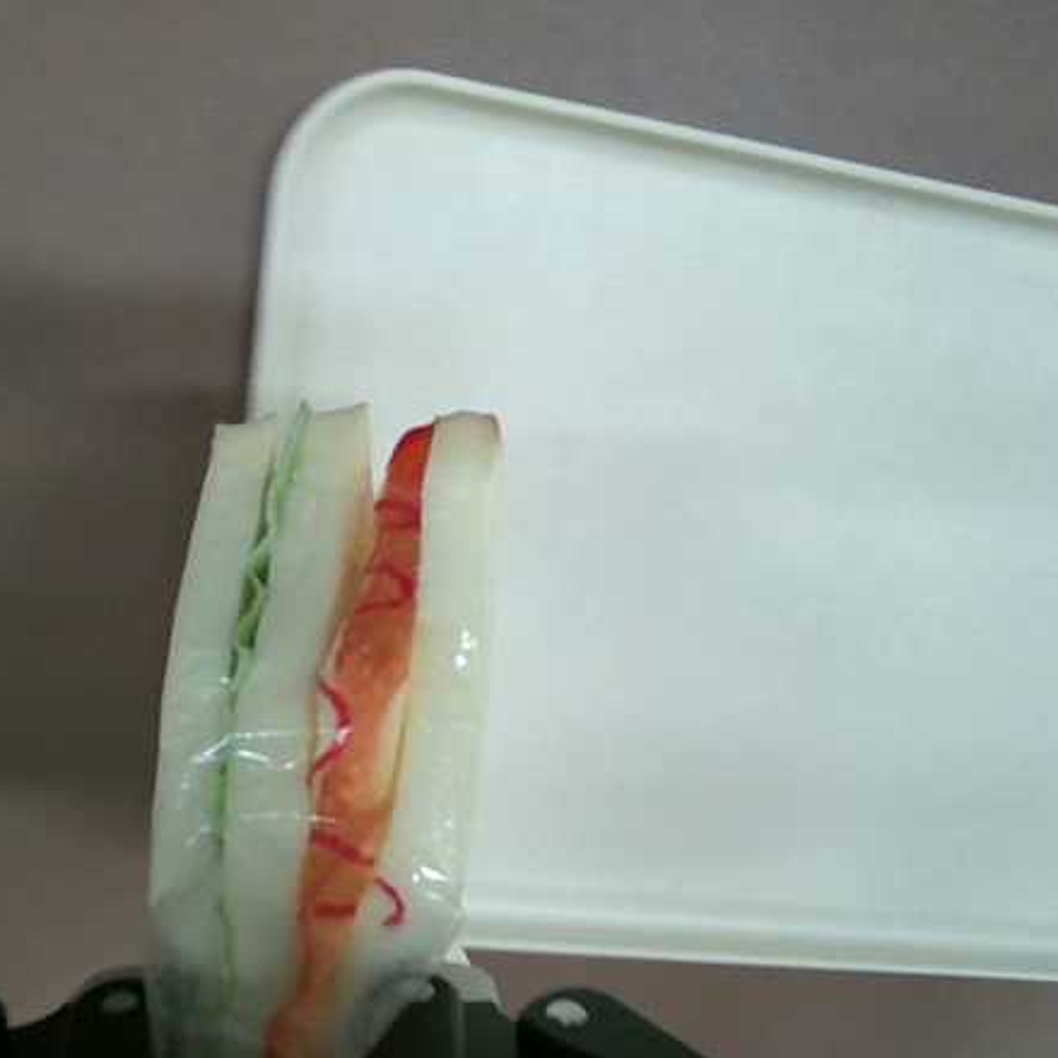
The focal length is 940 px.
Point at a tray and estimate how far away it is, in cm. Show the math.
Position in the image: (820, 529)
Edge pixels: (708, 960), (752, 144)
Size in the image = √((752 - 708)² + (960 - 144)²) = 817 px
Actual size ≈ 27.4 cm
Depth = focal length × actual size / size in the image = 940 × 27.4 / 817 = 31.5 cm
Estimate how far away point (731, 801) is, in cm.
32.7
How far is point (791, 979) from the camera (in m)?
0.36
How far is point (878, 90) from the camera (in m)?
0.25
